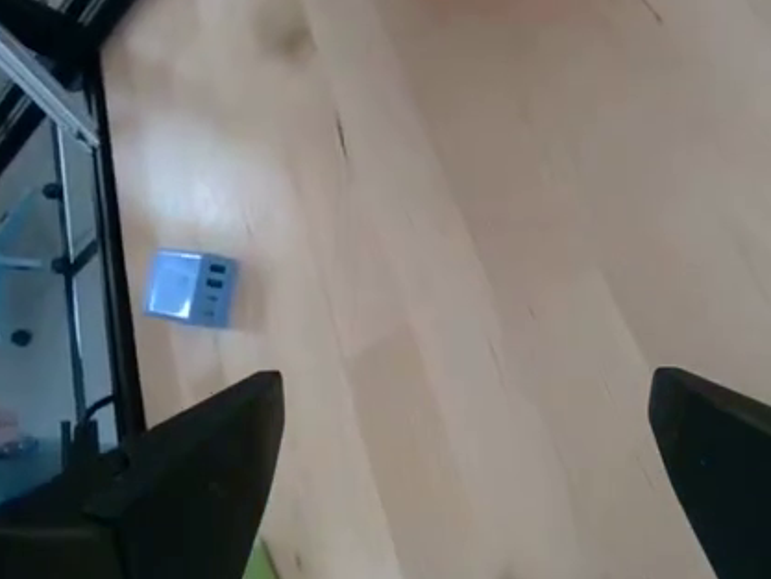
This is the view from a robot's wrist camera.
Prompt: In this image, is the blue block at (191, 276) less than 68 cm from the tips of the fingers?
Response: yes

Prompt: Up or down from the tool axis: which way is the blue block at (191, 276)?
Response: down

